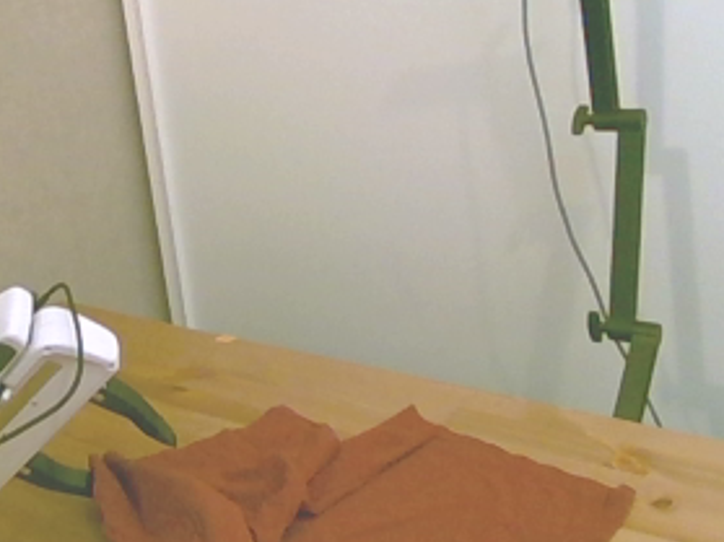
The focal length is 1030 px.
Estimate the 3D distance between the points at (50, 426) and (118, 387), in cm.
6.5
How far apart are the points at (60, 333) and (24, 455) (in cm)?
13.7
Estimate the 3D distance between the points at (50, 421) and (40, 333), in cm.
9.3
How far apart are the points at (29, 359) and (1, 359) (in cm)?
2.3
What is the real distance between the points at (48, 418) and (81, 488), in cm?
9.7
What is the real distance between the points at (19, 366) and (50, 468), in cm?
13.5
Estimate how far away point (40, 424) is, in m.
0.864
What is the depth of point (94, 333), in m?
0.839
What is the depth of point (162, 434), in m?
0.891
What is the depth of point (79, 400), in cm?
85.4
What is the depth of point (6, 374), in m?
0.822
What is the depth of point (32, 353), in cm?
81.3
